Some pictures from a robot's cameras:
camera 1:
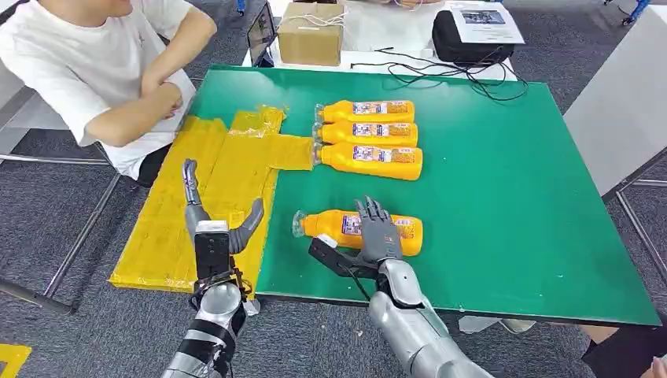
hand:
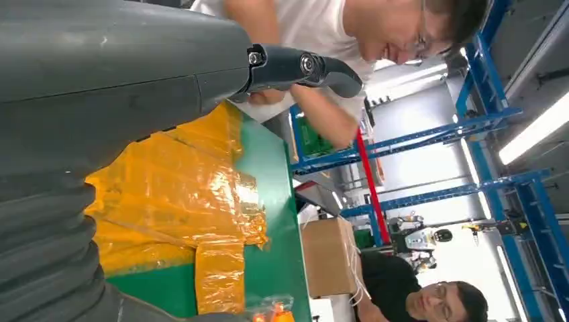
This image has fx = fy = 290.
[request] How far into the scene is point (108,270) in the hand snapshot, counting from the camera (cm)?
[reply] 29.3
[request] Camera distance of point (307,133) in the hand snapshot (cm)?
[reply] 262.9
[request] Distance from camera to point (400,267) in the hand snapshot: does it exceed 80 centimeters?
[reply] Yes
